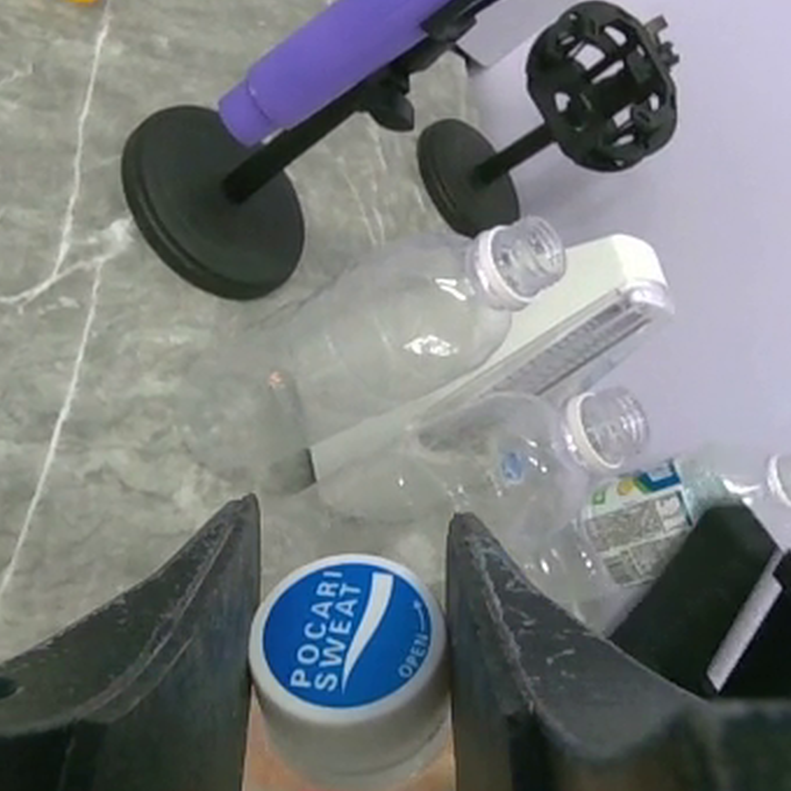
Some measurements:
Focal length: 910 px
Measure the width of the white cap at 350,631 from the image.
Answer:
about 1 in
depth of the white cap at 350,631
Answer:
about 5 in
